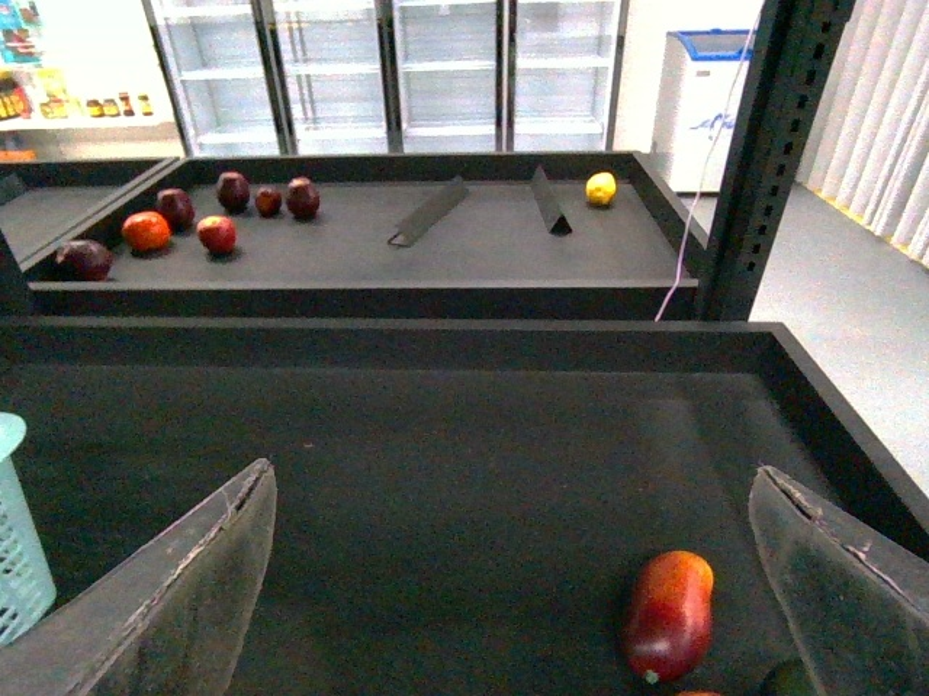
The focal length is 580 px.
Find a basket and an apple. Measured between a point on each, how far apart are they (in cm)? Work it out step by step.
Basket: at (16, 524), depth ≈ 45.4 cm
Apple: at (217, 237), depth ≈ 113.7 cm
Offset across the image ≈ 39.1 cm
Depth offset = 113.7 − 45.4 = 68.3 cm
Total distance = √(offset across the image² + depth offset²) = √(39.1² + 68.3²) = 78.7 cm
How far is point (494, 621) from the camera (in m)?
0.506
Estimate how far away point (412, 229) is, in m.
1.204
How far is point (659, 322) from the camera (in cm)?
80.8
